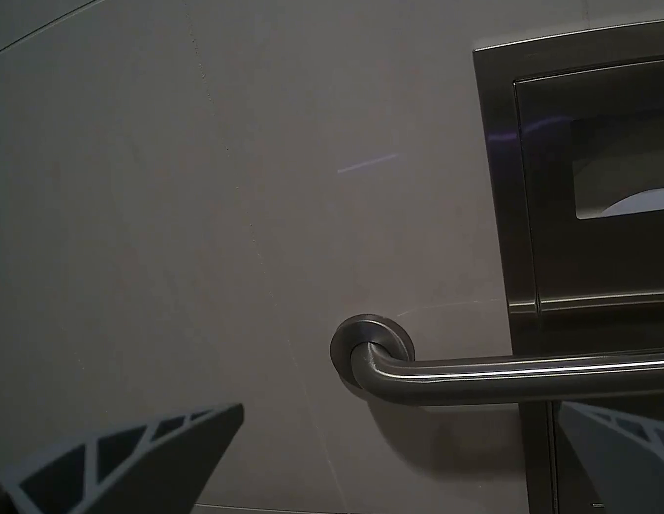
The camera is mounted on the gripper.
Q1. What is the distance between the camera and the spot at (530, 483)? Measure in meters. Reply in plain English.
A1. In camera coordinates, the spot at (530, 483) has a depth of 0.452 m.

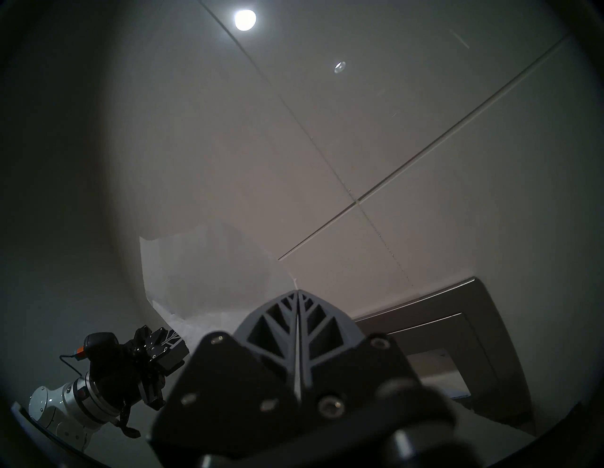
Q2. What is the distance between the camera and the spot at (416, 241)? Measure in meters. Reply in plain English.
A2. In camera coordinates, the spot at (416, 241) has a depth of 0.219 m.

